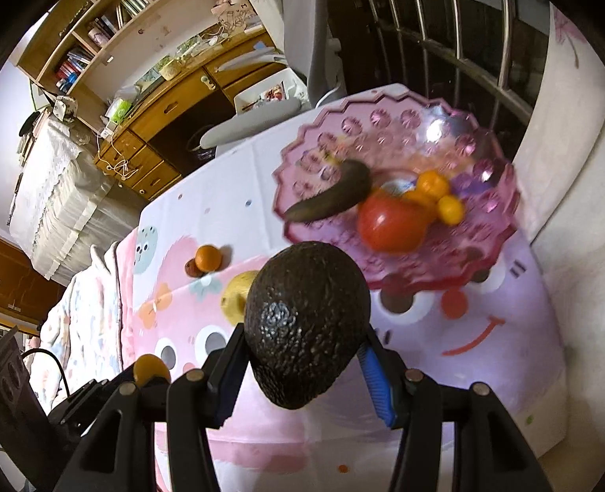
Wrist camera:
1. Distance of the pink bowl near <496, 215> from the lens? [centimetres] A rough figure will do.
It's about 18 cm away.
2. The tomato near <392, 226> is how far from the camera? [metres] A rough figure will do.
Estimated at 0.19 m.
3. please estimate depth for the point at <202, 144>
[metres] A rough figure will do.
It's 0.47 m away.
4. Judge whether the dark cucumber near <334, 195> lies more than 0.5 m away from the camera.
no
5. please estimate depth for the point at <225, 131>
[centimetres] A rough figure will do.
That's 46 cm.
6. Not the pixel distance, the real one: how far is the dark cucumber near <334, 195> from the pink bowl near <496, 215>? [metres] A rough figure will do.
Roughly 0.17 m in a straight line.
